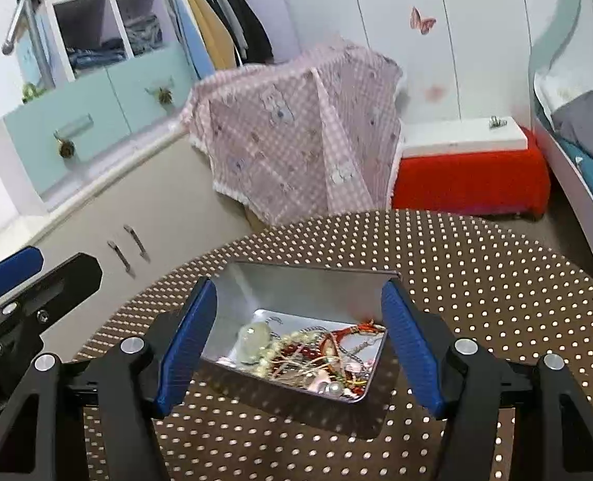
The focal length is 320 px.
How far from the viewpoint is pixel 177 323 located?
87 millimetres

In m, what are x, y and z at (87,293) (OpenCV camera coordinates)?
(-0.090, 0.026, 0.117)

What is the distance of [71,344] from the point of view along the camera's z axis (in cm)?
63.1

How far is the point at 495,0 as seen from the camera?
897 millimetres

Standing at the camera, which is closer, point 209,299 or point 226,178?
point 209,299

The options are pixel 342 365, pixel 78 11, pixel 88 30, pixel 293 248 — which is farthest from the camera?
pixel 88 30

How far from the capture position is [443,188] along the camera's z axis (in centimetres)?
121.3

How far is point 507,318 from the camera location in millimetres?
208

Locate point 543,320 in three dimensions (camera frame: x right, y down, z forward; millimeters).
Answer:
(190, 69, 191)

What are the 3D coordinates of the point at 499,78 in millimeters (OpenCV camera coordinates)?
(934, -708, 1119)

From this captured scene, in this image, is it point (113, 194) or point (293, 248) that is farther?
point (113, 194)

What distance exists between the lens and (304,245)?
37.0cm

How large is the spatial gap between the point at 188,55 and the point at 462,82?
1.198 metres

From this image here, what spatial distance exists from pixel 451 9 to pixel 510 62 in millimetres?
360

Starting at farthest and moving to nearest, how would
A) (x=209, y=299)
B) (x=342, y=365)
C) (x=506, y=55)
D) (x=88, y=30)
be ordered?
(x=506, y=55), (x=88, y=30), (x=342, y=365), (x=209, y=299)

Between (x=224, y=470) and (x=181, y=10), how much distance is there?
1322mm

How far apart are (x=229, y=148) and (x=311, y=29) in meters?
0.797

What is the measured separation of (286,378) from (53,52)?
1005mm

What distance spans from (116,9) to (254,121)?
0.633 m

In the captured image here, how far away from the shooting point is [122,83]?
816 millimetres

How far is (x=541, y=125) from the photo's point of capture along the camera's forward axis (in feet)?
3.358

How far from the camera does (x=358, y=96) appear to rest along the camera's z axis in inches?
40.82

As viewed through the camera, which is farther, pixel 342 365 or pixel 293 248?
pixel 293 248
